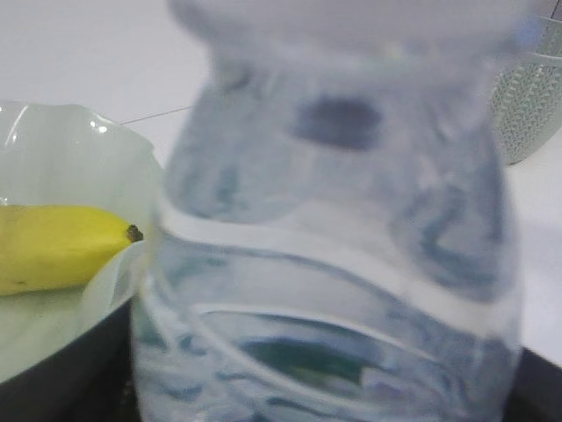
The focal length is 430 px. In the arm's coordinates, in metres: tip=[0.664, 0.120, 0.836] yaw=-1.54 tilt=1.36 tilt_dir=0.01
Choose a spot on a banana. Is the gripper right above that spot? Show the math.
Banana: at (55, 246)
Going straight down, the gripper lands: below the picture
Gap right in the picture ~ -0.093 m
Gap up in the picture ~ 0.056 m
Picture right, in the arm's axes = (cos(yaw), sin(yaw)) = (cos(-1.54), sin(-1.54)) = (0.031, -1.000)
Picture up, in the arm's axes = (-sin(yaw), cos(yaw)) = (1.000, 0.031)
Move = gap right * picture right + gap up * picture up = -0.093 * (0.031, -1.000) + 0.056 * (1.000, 0.031) = (0.053, 0.095) m
Target = tip + move = (0.664, 0.120) + (0.053, 0.095) = (0.717, 0.215) m
Distance to move = sqrt(0.053**2 + 0.095**2) = 0.109 m
Lined up (within 0.02 m)? 0.109 >= 0.02, so no
